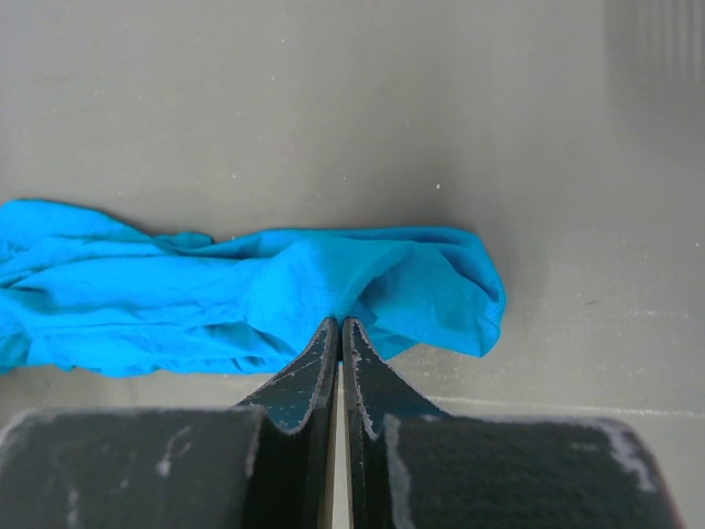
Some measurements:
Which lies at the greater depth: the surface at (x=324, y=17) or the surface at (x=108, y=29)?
the surface at (x=108, y=29)
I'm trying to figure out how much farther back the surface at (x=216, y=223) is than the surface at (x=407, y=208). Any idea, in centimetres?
approximately 6.0 cm
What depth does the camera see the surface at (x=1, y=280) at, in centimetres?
approximately 40.6 cm
